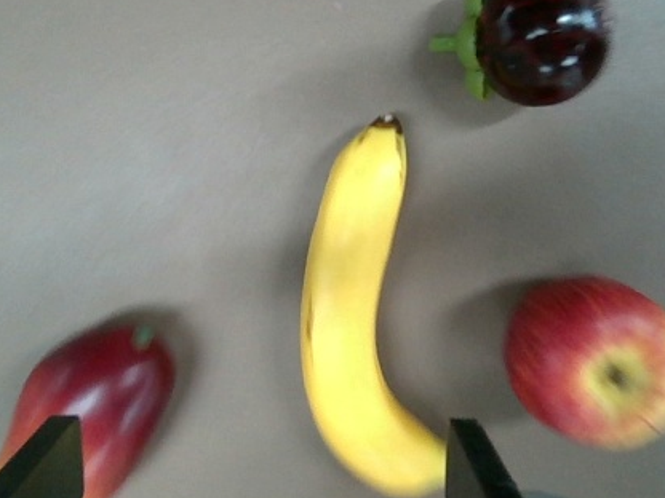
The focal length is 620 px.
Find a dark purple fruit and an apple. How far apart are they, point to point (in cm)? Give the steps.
Dark purple fruit: pixel (541, 29), depth: about 24.9 cm
Apple: pixel (597, 358), depth: about 25.5 cm
Offset in the image plane: about 13.7 cm
Depth offset = 25.5 - 24.9 = 0.6 cm
Total distance = sqrt(offset in the image plane^2 + depth offset^2) = sqrt(13.7^2 + 0.6^2) = 13.7 cm
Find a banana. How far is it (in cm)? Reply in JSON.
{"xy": [355, 307], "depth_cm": 28.2}
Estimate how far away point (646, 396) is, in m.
0.256
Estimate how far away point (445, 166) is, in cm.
31.0
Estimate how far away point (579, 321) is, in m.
0.258
